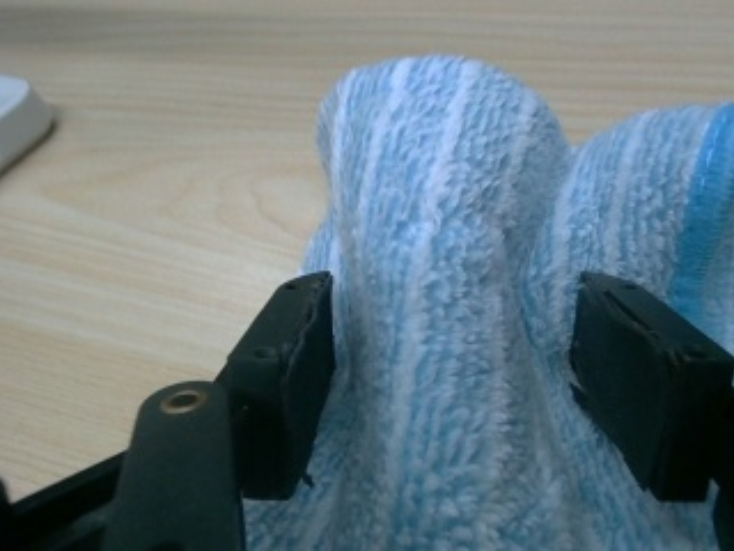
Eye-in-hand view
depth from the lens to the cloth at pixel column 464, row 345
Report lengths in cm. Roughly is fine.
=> 8
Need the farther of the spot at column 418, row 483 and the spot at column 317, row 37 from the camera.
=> spot at column 317, row 37
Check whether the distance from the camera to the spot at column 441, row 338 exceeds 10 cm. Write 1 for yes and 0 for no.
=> 0
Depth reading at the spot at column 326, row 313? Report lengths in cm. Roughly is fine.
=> 9
